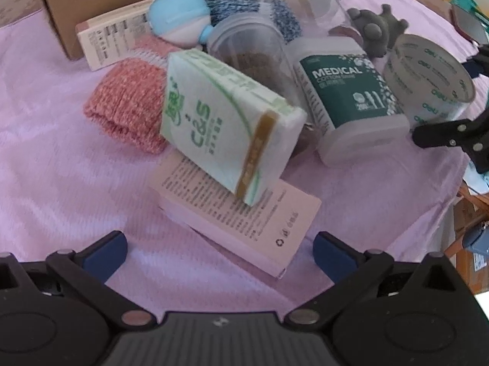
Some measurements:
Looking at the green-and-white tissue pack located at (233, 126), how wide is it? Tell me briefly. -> I'd put it at 6.3 cm.
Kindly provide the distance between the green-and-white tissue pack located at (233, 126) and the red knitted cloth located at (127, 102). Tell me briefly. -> Roughly 8.3 cm.
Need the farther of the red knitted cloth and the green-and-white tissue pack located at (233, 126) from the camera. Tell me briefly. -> The red knitted cloth, it's more distant.
